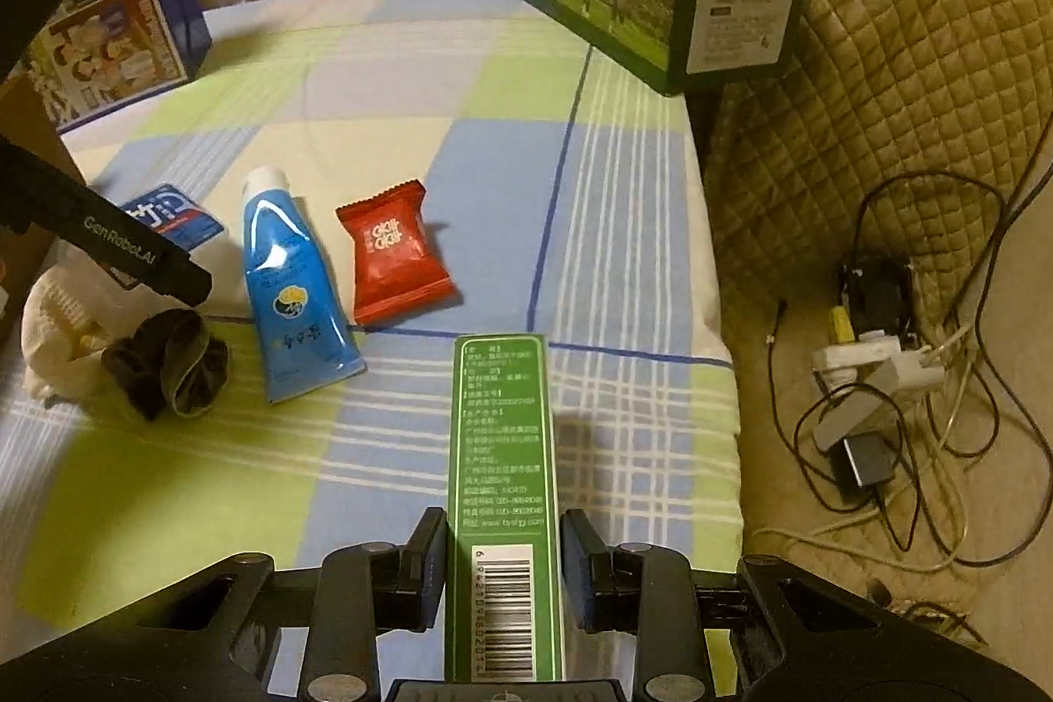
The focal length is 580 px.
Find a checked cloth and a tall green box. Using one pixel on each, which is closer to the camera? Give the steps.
Checked cloth: pixel (384, 468), depth ≈ 22.8 cm
Tall green box: pixel (504, 492), depth ≈ 13.6 cm
Depths: 13.6 < 22.8
Closer: tall green box
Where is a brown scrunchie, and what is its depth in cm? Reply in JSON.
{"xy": [172, 364], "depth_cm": 22.7}
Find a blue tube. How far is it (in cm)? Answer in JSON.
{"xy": [292, 291], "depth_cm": 27.0}
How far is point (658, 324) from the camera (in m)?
0.26
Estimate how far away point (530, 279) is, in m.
0.28
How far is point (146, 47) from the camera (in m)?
0.38
